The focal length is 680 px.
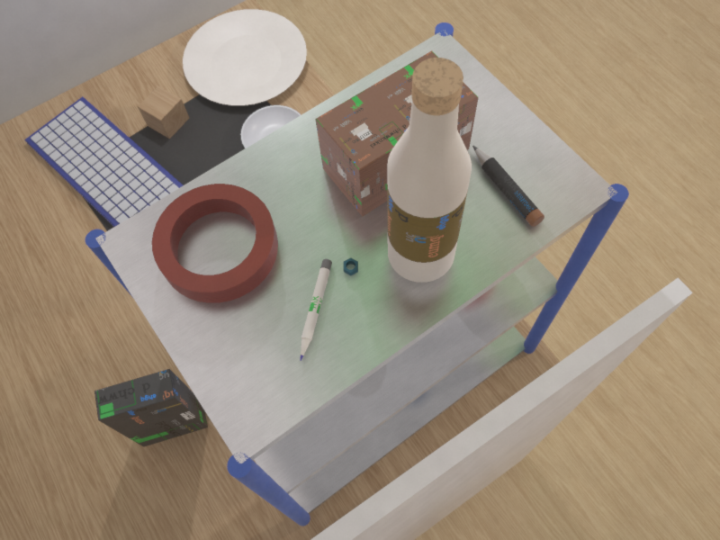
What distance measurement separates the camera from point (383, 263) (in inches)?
24.03

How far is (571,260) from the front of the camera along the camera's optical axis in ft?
2.480

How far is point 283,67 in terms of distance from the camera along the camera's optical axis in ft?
4.191

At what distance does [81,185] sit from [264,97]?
1.157ft

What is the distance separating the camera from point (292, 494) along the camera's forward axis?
945 mm

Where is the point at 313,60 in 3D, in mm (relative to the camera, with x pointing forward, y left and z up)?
(2072, 140, 634)

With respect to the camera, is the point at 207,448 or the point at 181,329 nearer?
the point at 181,329

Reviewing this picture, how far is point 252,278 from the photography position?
0.588 meters

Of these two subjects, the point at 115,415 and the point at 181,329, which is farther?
the point at 115,415

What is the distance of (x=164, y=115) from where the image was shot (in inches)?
46.42

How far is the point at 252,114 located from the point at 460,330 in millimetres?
612

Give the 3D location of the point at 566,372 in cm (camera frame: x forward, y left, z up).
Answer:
(64.8, -19.6, -9.7)

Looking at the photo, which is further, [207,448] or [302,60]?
[302,60]

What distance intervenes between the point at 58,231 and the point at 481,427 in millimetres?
840

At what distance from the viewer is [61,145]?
1.209 metres

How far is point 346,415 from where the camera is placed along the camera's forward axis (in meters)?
0.771

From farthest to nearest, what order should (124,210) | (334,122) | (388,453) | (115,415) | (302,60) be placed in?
1. (302,60)
2. (124,210)
3. (388,453)
4. (115,415)
5. (334,122)

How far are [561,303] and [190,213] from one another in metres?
0.475

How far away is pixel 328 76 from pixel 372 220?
1.517 m

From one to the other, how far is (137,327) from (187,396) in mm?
209

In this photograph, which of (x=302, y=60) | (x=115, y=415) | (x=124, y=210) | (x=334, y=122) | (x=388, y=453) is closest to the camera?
(x=334, y=122)

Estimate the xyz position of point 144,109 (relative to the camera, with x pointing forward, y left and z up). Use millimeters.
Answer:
(1187, 374, 279)

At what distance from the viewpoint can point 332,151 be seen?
1.954 ft
